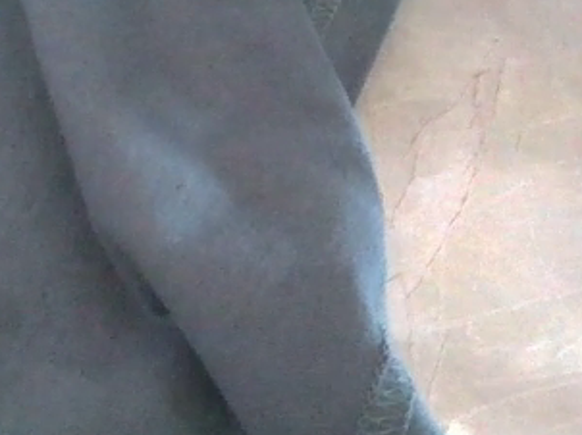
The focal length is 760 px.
Measure how far the surface at column 191, row 58 and the surface at column 2, row 385 are from each other.

Approximately 8.0 cm

Between the surface at column 476, row 135 and the surface at column 261, row 324, how far is it?

Approximately 9.5 cm

The surface at column 484, row 93 is further than the surface at column 164, row 187 by how much?

Approximately 6.2 cm

What distance is the surface at column 8, row 245 from the camera at?

Approximately 15.4 cm

What depth would a depth sensor at the camera report for the surface at column 2, row 385?

Approximately 14.1 cm

Which object, the surface at column 191, row 58 or the surface at column 261, row 324, has more distance to the camera?

The surface at column 191, row 58

please estimate depth for the surface at column 476, row 135

Approximately 20.2 cm

need distance the surface at column 484, row 93 to the surface at column 8, row 245

Approximately 12.9 cm

